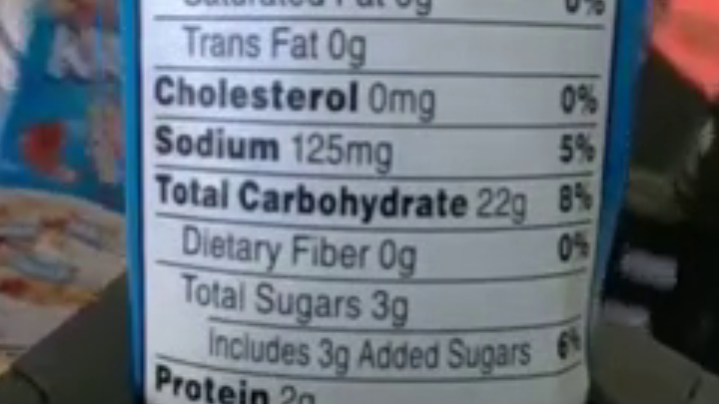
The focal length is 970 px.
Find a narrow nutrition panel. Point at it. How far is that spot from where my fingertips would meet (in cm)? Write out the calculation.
Where the fingertips would meet: at (341, 300), depth ≈ 11.0 cm
Narrow nutrition panel: at (381, 336), depth ≈ 6.6 cm
Forward = object depth - fingertip depth = 6.6 - 11.0 = -4.4 cm
Right of the fingertips ≈ -0.1 cm
Down from the fingertips ≈ -0.5 cm
Total distance = sqrt(forward^2 + right^2 + down^2) = sqrt((-4.4)^2 + (-0.1)^2 + (-0.5)^2) = 4.4 cm
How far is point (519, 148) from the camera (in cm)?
6.5
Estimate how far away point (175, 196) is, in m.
0.07
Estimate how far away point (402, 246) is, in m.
0.07
